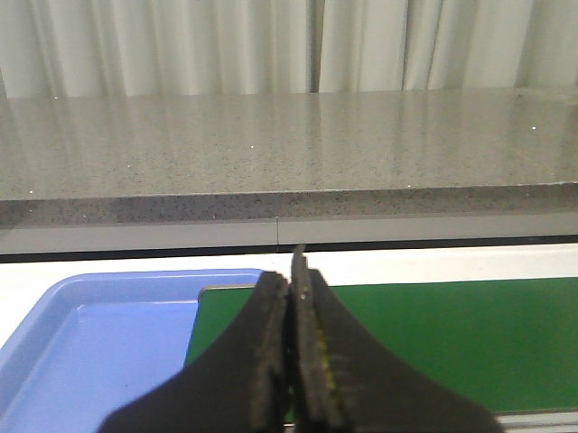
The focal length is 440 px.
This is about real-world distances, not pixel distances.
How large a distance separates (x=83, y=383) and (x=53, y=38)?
36.29 inches

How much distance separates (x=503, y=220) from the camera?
2.041 feet

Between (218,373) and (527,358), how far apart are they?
1.170 ft

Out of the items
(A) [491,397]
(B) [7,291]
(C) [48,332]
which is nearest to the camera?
(A) [491,397]

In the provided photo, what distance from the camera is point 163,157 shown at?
2.354 feet

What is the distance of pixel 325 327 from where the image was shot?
0.280ft

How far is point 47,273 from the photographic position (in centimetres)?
58.6

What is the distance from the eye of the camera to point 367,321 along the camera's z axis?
39.6 cm

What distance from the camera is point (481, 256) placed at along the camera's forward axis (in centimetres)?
60.7

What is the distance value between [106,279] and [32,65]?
32.02 inches

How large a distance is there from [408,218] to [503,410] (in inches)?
12.90

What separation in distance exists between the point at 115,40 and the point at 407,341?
100.5 cm

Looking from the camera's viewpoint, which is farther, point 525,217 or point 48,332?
point 525,217

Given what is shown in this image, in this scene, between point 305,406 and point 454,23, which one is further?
point 454,23

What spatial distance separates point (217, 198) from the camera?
584 mm

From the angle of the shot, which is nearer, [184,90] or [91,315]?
[91,315]

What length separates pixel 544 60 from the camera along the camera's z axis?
1.19 metres

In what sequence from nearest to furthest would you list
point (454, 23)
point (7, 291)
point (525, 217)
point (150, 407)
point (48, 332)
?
1. point (150, 407)
2. point (48, 332)
3. point (7, 291)
4. point (525, 217)
5. point (454, 23)

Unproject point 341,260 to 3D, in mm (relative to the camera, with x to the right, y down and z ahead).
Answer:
(72, 88, 610)

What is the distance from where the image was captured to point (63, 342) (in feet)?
1.53

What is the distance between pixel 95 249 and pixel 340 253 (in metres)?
0.34

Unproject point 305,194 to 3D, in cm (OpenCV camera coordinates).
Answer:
(2.1, -0.3, 58.9)

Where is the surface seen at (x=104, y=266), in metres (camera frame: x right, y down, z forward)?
(-0.249, 0.094, 0.598)
